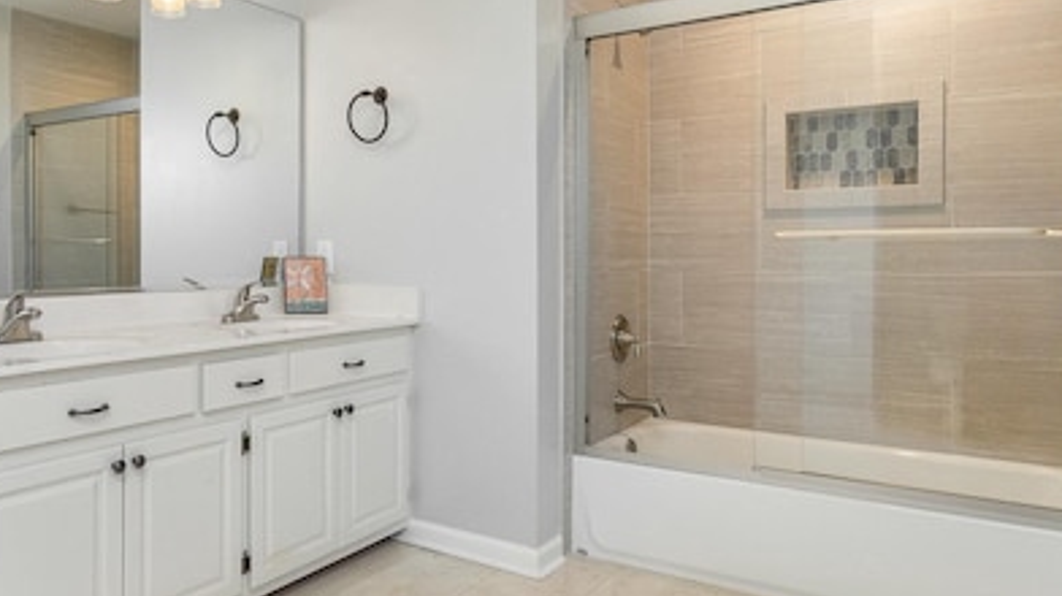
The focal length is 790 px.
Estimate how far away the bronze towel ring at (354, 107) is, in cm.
298.0
